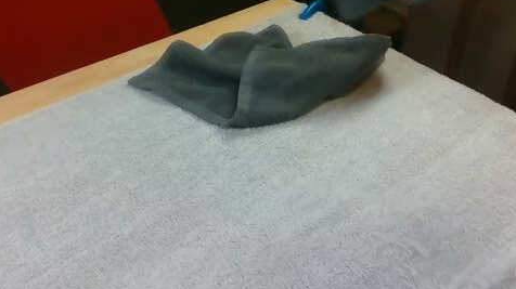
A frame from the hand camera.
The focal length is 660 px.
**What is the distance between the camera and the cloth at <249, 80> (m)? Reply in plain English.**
The range from the camera to the cloth at <249, 80> is 0.677 m.

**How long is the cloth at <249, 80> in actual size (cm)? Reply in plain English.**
The actual length of the cloth at <249, 80> is close to 24.7 cm.

